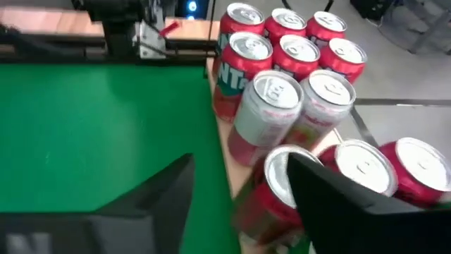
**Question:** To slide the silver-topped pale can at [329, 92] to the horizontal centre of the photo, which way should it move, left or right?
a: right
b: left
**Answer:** b

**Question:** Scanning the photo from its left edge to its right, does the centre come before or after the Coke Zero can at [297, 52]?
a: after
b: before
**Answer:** b

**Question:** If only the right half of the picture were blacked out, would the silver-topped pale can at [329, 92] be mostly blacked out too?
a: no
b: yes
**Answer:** b

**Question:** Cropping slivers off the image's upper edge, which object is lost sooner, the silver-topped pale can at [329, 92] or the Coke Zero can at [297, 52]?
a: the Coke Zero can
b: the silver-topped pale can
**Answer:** a

